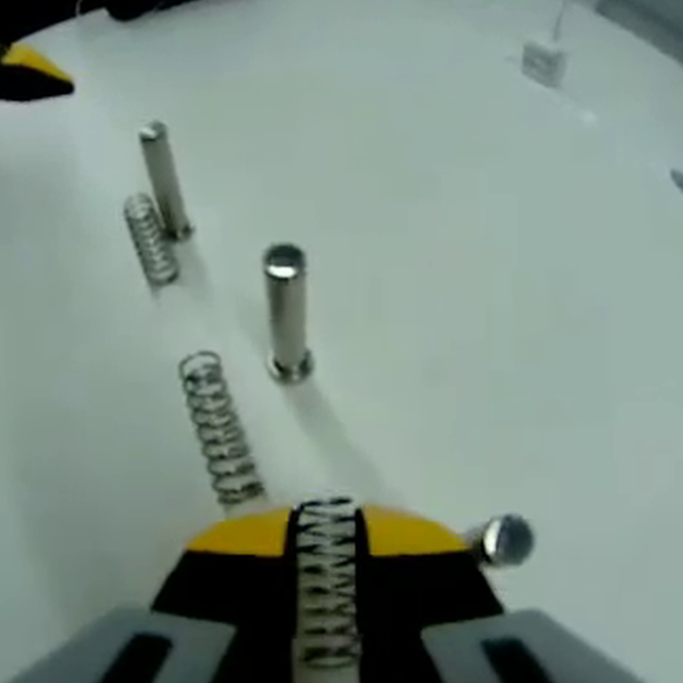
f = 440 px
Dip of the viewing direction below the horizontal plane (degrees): 58
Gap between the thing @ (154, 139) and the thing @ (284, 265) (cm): 7.7
